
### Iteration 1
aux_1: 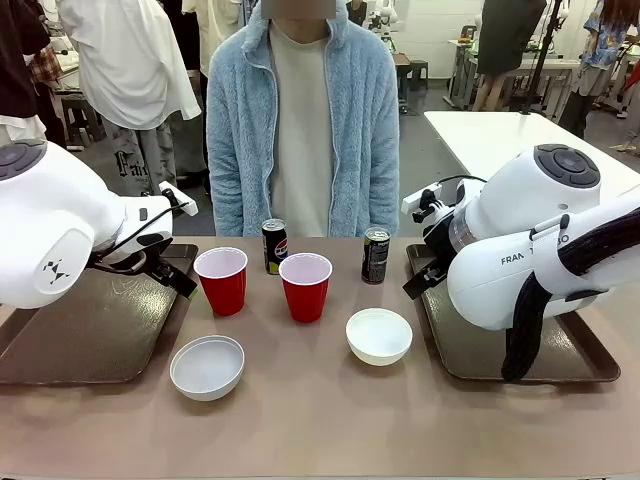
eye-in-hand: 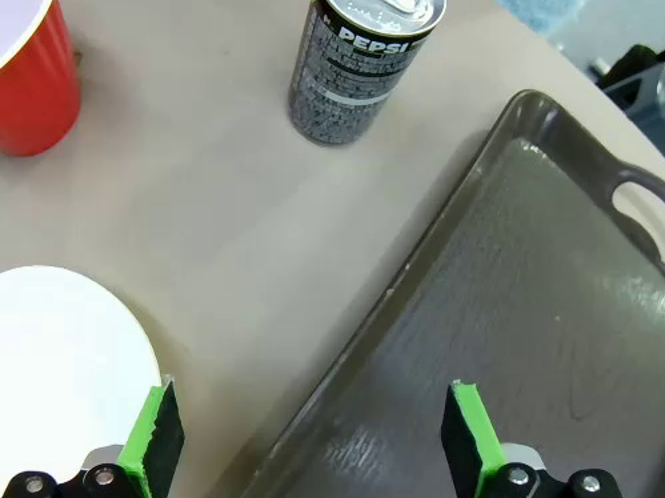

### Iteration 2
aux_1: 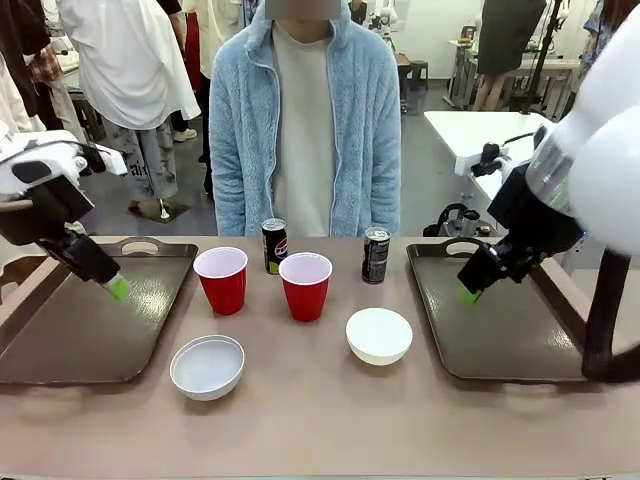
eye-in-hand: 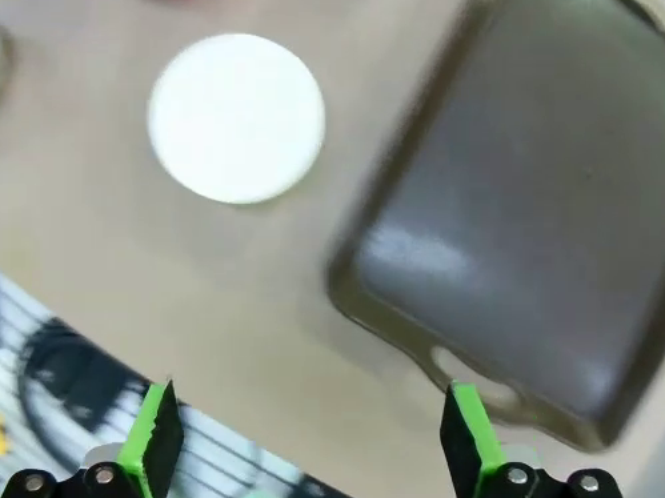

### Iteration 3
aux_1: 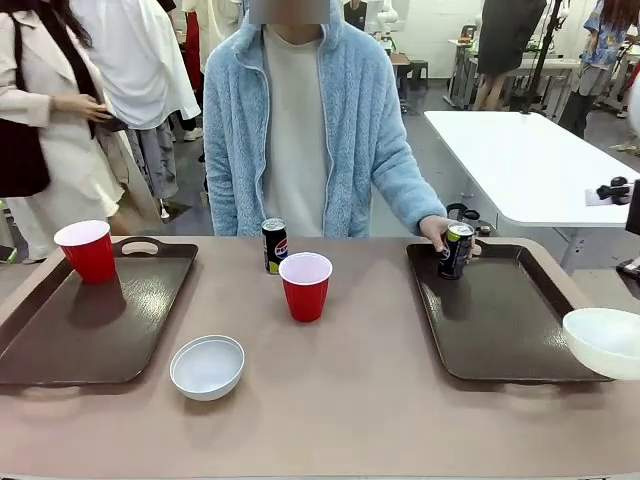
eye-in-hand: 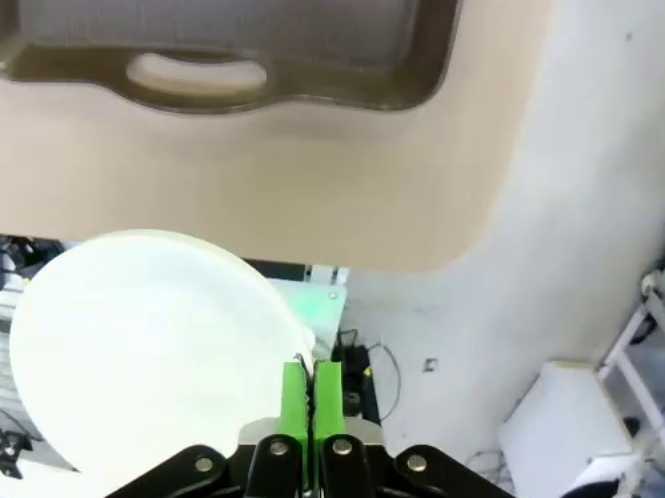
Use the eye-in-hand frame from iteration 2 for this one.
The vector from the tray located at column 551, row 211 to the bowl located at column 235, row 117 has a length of twenty-five centimetres.
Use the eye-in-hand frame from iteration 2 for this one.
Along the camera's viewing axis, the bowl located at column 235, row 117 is thirty-two centimetres out.
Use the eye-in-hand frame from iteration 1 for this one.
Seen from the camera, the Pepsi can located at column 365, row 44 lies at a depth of seventeen centimetres.
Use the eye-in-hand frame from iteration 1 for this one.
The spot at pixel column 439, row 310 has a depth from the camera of twenty-six centimetres.
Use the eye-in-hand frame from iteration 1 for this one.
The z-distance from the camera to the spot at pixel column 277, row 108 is twenty-seven centimetres.
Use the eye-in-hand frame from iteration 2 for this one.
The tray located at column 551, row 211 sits thirty-five centimetres from the camera.
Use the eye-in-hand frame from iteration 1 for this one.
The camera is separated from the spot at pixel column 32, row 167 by twenty-four centimetres.
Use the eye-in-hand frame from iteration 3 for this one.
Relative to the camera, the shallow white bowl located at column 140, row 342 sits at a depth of eighteen centimetres.
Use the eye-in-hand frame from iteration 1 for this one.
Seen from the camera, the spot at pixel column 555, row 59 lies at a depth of thirty-three centimetres.
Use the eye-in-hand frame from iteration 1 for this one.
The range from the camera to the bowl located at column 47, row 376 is eighteen centimetres.
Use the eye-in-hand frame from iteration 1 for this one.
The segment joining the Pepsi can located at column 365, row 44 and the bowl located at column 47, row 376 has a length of twenty centimetres.
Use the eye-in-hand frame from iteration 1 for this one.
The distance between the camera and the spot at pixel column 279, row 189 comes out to twenty-six centimetres.
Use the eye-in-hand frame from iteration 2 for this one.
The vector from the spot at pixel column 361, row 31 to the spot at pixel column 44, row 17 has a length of twenty-nine centimetres.
